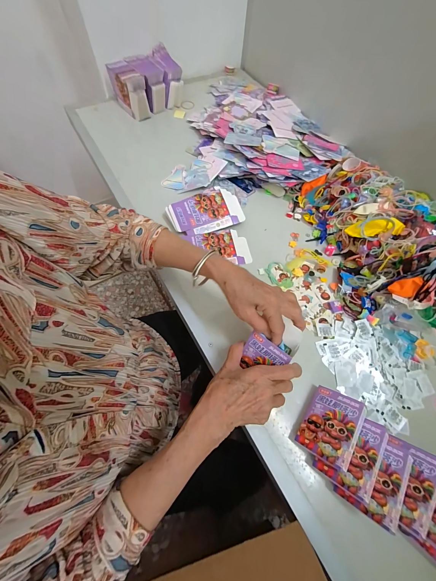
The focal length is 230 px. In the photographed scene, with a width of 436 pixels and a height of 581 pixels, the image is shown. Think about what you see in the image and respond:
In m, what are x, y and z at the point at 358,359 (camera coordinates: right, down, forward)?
(0.240, 0.117, 0.397)

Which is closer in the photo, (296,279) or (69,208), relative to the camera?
(69,208)

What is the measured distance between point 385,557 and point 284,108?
39.26 inches

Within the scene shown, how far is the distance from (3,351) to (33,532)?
146 millimetres

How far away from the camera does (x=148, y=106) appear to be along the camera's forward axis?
0.664 meters

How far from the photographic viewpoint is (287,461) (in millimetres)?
338

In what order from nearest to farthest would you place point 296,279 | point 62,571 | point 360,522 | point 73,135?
point 62,571
point 360,522
point 296,279
point 73,135

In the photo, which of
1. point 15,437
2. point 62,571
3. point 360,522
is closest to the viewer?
point 15,437

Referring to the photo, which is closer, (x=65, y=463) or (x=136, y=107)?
(x=65, y=463)

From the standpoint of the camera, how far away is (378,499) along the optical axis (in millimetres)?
283

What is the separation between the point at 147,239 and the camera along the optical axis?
1.129 feet

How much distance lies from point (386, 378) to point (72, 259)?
1.644 feet

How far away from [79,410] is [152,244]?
22.2 centimetres

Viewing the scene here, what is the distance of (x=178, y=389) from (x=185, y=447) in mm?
205

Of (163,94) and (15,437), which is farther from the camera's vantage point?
(163,94)

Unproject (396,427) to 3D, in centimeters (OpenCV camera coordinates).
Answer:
(27.6, 21.2, 36.2)

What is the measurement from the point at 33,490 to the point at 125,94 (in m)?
0.857

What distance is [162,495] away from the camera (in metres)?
0.265

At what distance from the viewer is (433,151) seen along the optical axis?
52.0 cm

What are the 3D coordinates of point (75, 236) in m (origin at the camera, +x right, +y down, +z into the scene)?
(-0.162, -0.061, 0.264)

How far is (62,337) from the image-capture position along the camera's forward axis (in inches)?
9.01

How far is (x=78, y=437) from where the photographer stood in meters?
0.231

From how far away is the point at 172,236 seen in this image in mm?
352
